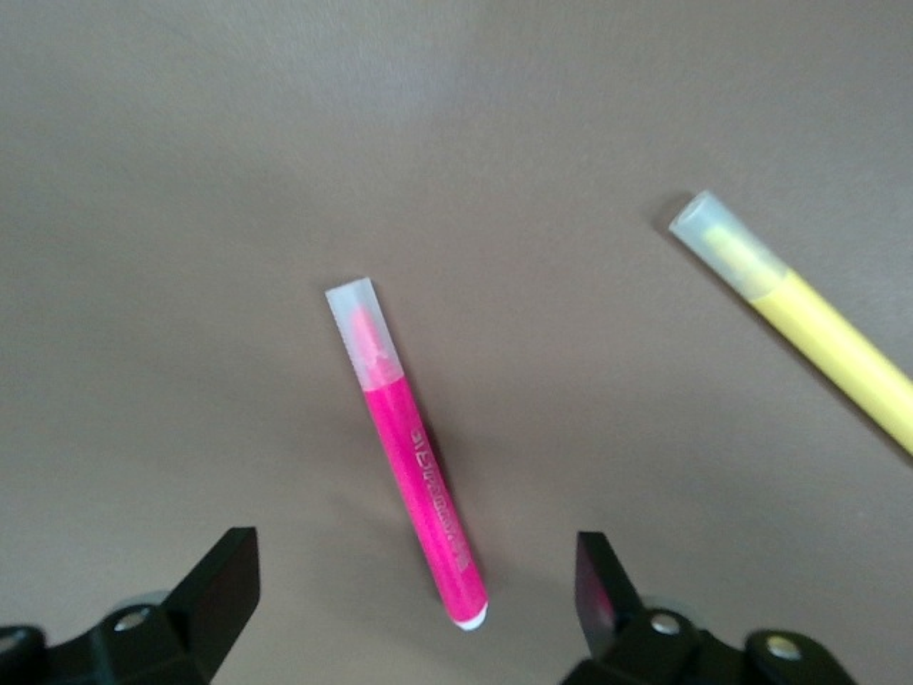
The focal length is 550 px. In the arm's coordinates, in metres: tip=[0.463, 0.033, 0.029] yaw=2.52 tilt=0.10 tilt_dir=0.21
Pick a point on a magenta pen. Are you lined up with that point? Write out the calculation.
Magenta pen: at (410, 471)
Where the gripper would land: (432, 506)
Gap right in the image ~ -0.007 m
Gap up in the image ~ 0.012 m
Image right, in the arm's axes = (cos(yaw), sin(yaw)) = (cos(2.52), sin(2.52)) = (-0.813, 0.582)
Image up, in the arm's axes = (-sin(yaw), cos(yaw)) = (-0.582, -0.813)
Move = gap right * image right + gap up * image up = -0.007 * (-0.813, 0.582) + 0.012 * (-0.582, -0.813) = (-0.001, -0.014) m
Target = tip + move = (0.463, 0.033) + (-0.001, -0.014) = (0.462, 0.019) m
Length of the move = sqrt((-0.001)**2 + (-0.014)**2) = 0.014 m
Lined up (within 0.02 m)? 0.014 < 0.02, so yes
